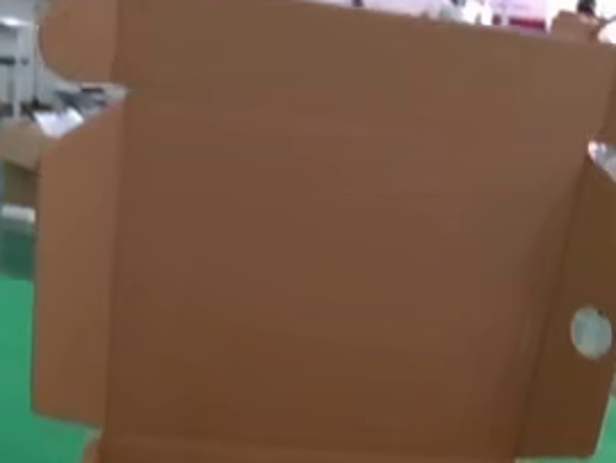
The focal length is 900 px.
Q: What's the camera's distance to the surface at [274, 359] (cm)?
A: 42.1 cm
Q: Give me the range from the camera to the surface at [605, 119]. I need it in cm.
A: 40.2 cm
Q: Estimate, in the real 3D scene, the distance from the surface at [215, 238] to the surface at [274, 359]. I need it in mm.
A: 65 mm
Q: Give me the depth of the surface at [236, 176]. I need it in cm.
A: 39.6 cm
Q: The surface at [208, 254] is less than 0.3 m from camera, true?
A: no
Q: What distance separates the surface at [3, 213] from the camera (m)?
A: 2.853 m
